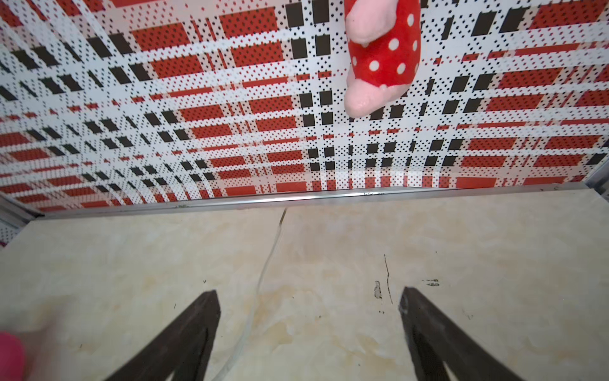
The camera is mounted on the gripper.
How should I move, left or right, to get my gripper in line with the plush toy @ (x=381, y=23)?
Easy: right.

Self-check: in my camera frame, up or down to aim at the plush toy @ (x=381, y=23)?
Camera frame says up.

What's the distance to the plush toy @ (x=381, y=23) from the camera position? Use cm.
Roughly 15.7 centimetres.

